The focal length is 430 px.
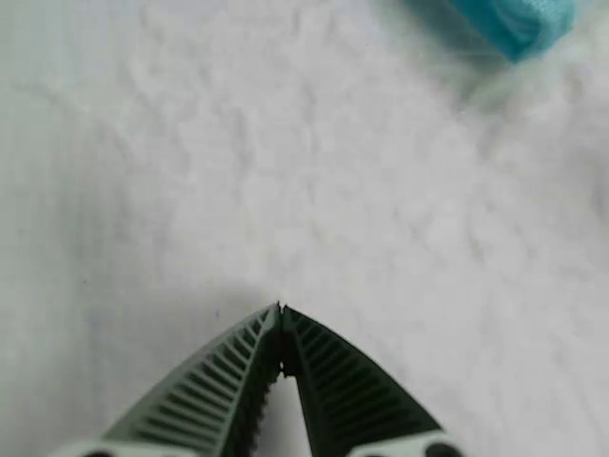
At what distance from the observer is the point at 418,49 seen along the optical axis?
15.5 cm

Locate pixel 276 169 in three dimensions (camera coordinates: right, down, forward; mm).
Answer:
(-10, -22, 154)

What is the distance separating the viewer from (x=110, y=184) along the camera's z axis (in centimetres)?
16.6

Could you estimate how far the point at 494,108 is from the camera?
14.8 cm

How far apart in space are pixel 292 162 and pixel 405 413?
3.69 inches

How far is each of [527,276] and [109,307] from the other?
14.2 centimetres

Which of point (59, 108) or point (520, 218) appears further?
point (59, 108)

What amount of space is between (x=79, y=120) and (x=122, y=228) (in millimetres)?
51

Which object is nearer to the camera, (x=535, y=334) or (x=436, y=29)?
(x=535, y=334)

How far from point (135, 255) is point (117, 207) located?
2.1cm

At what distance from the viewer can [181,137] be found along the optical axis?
0.16 meters

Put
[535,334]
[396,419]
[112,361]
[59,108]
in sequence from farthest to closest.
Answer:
[59,108]
[112,361]
[535,334]
[396,419]

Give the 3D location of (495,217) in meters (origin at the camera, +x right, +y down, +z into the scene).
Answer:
(0.061, -0.004, 0.139)

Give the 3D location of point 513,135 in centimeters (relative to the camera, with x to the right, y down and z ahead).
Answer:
(7.0, -3.2, 14.5)

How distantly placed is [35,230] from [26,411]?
67 mm

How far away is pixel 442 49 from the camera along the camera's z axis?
0.507 ft

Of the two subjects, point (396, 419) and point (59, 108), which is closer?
point (396, 419)

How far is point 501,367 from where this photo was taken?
130 mm

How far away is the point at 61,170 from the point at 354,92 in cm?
11.8

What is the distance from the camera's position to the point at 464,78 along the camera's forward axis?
0.15 m

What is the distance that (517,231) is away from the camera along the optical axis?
0.452ft

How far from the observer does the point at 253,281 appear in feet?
0.49

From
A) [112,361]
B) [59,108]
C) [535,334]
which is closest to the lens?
[535,334]
